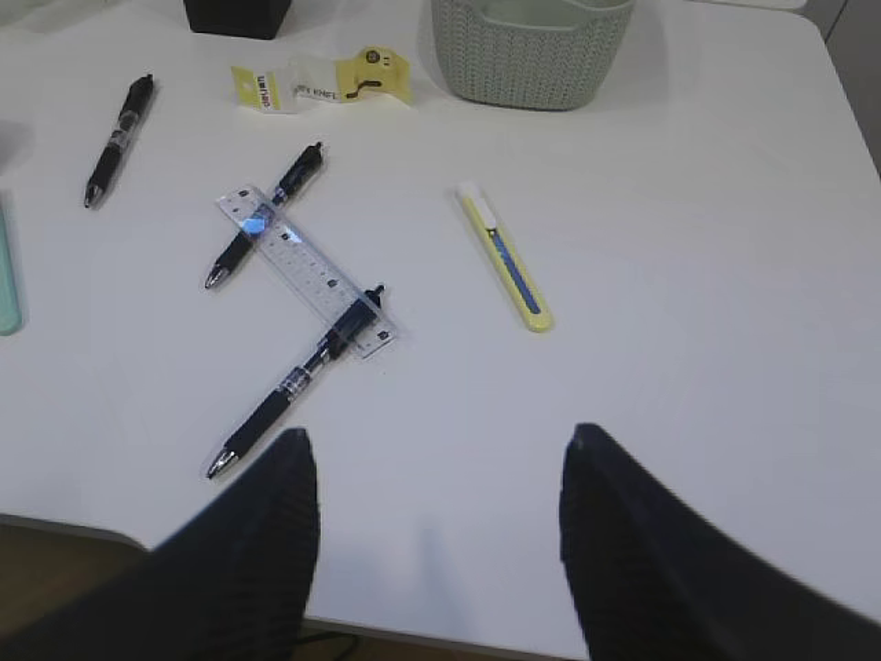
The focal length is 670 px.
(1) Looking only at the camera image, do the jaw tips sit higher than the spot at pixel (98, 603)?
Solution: Yes
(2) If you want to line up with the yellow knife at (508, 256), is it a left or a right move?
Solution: Right
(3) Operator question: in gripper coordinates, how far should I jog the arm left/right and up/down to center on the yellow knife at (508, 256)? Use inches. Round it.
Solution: 2 inches right / 3 inches down
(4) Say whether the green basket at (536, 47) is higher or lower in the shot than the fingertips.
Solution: Higher
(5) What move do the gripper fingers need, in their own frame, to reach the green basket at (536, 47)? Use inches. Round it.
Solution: 3 inches right / 2 inches up / 16 inches forward
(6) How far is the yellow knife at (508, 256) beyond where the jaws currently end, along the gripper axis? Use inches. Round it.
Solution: 12 inches
